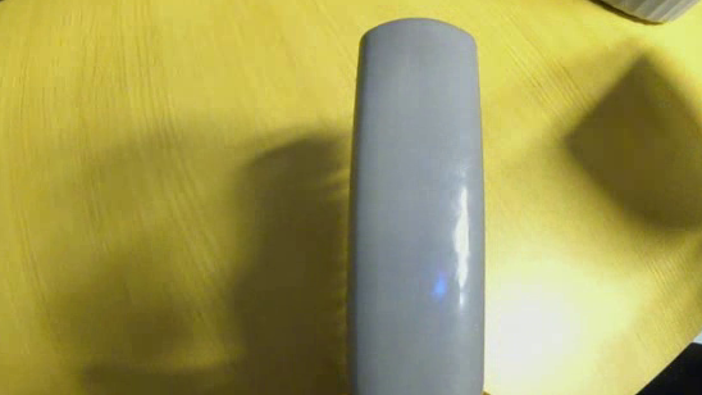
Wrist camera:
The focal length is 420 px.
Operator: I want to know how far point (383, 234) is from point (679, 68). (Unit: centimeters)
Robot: The distance is about 32.0 cm.
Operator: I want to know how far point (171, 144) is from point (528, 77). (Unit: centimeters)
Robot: The distance is about 20.8 cm.
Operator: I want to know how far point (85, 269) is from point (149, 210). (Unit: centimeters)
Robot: The distance is about 5.0 cm.
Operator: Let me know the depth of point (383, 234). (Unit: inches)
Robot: That's 3.6 in.
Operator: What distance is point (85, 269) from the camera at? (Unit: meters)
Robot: 0.172 m from the camera.
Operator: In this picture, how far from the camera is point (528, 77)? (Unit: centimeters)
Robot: Estimated at 22.3 cm.
